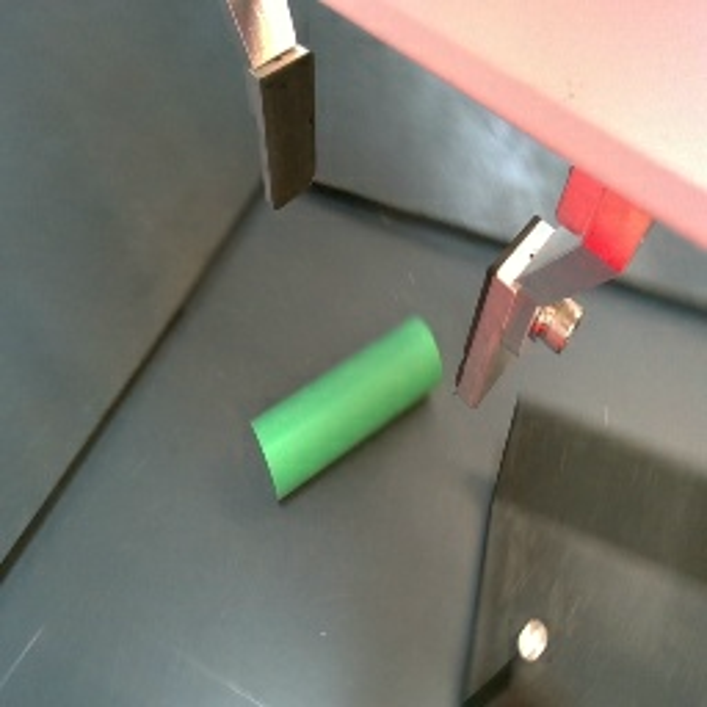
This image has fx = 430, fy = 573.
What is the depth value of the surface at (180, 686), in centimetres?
18.1
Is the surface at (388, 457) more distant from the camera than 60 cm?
no
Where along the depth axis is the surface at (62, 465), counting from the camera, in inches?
8.6
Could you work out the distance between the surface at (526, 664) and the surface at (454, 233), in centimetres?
21.5
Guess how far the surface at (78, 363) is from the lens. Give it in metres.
0.231
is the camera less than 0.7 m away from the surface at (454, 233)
yes
